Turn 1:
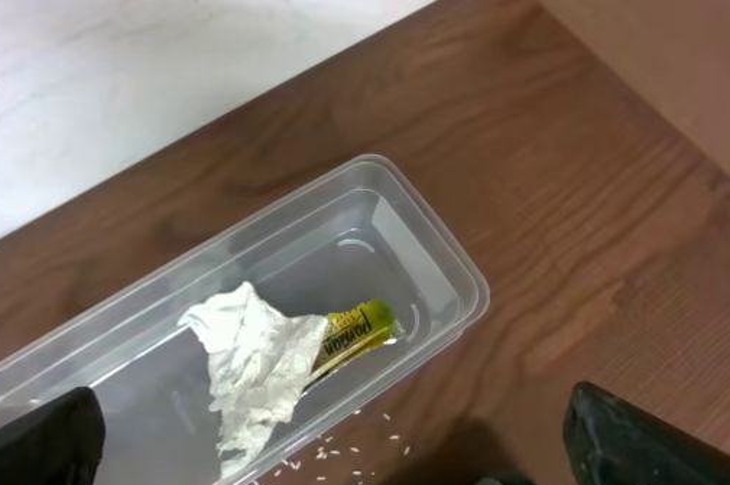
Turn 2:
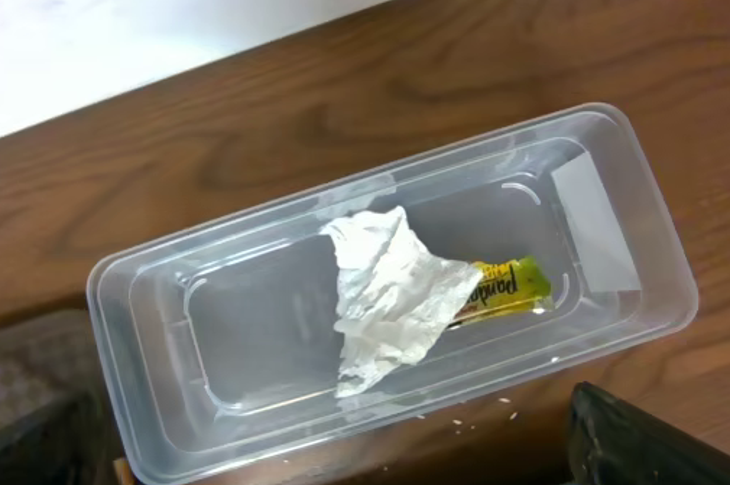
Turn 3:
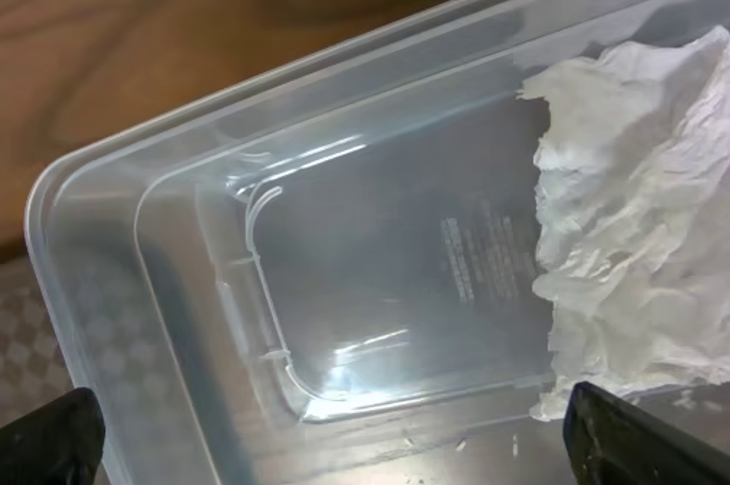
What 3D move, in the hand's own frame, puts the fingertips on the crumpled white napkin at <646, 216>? 10.4 cm right, 2.0 cm up and 7.2 cm forward
